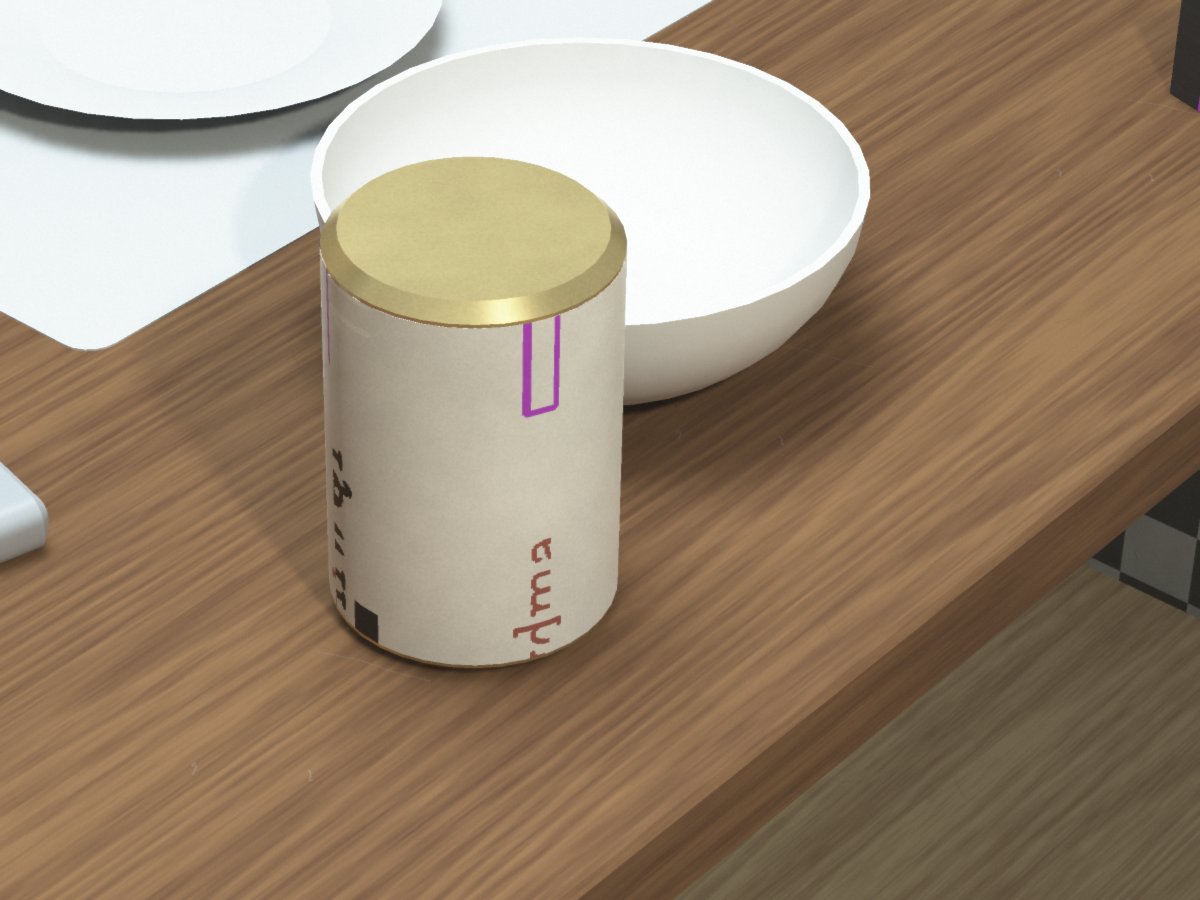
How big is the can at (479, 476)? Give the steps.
Real size ~ 12.7 cm
Edge pixels: (470, 156), (485, 669)
Apparent size = sqrt((485 - 470)**2 + (669 - 156)**2) = 513 px
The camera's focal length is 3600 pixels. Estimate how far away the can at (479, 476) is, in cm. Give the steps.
Distance from the camera = focal length * real size / apparent size = 3600 * 12.7 / 513 = 89.1 cm
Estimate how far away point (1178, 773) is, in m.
2.261
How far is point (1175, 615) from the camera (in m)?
2.394
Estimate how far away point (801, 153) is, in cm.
103.6
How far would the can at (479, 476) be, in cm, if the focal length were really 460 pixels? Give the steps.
Distance from the camera = focal length * real size / apparent size = 460 * 12.7 / 513 = 11.4 cm
